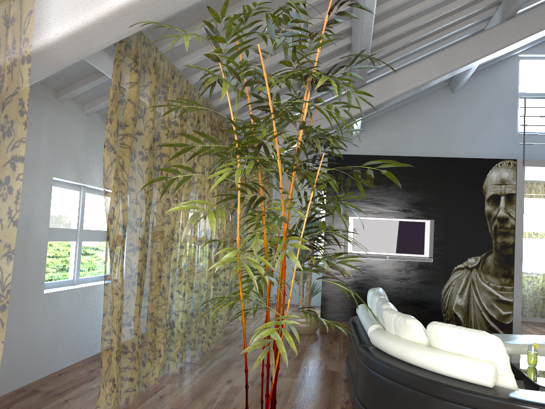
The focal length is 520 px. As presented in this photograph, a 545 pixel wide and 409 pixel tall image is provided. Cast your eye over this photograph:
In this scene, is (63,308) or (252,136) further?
(63,308)

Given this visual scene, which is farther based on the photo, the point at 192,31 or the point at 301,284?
the point at 301,284

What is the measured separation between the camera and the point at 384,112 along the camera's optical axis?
976 cm

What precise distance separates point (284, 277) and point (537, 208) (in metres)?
13.6

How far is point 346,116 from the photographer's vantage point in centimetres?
665

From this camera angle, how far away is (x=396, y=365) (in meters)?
3.01

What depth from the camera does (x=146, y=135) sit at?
296 inches

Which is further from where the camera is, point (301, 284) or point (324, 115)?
point (301, 284)

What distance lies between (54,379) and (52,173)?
1637mm

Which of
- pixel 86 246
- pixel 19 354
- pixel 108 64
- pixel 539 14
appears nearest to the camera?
pixel 108 64

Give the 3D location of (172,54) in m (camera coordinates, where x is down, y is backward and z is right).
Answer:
(-1.26, -4.36, -0.84)

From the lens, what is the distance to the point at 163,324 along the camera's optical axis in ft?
34.6

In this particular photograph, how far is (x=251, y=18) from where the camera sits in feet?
14.2

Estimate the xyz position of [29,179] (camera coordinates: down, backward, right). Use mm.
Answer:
(-185, -3858, -1811)

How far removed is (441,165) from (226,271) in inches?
253

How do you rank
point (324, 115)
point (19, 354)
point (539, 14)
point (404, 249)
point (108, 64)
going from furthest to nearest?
point (404, 249) → point (539, 14) → point (19, 354) → point (108, 64) → point (324, 115)

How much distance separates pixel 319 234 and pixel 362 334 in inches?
69.6

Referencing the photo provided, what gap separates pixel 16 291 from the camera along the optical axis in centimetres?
375

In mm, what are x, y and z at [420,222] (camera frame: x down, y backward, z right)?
(273, -7933, 2250)

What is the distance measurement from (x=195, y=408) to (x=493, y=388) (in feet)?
6.54

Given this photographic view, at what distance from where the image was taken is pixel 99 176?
4.94 m

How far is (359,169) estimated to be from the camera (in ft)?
7.87

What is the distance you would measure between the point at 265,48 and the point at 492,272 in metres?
5.08
